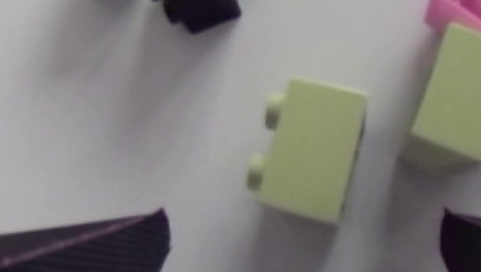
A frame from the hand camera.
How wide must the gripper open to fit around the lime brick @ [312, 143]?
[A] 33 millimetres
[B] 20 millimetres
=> [B]
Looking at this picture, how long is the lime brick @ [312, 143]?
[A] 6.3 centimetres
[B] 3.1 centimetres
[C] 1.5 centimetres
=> [B]
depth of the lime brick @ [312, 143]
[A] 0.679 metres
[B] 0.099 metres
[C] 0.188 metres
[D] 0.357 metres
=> [B]
